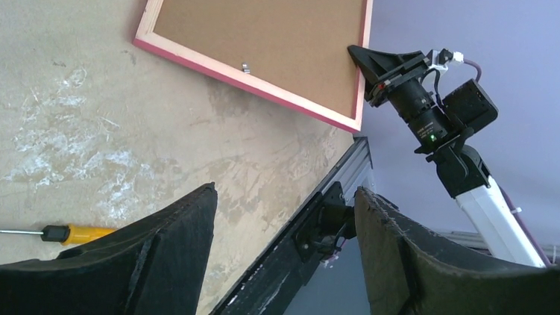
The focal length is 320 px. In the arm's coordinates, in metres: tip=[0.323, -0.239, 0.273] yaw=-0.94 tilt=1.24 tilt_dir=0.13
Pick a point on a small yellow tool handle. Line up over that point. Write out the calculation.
Small yellow tool handle: at (86, 233)
Going straight down, the gripper lands at: (65, 185)
Error right in the image ≈ 0.015 m
Error up in the image ≈ -0.043 m
Image right, in the arm's axes = (cos(yaw), sin(yaw)) = (cos(-0.94), sin(-0.94)) = (0.590, -0.808)
Image up, in the arm's axes = (-sin(yaw), cos(yaw)) = (0.808, 0.590)
Move = error right · image right + error up · image up = 0.015 · (0.590, -0.808) + (-0.043) · (0.808, 0.590) = (-0.026, -0.037) m
Goal = tip + move = (0.323, -0.239) + (-0.026, -0.037) = (0.297, -0.276) m
Distance to move = √((-0.026)² + (-0.037)²) = 0.045 m
Lined up before moving (within 0.02 m)? 0.045 ≥ 0.02, so no
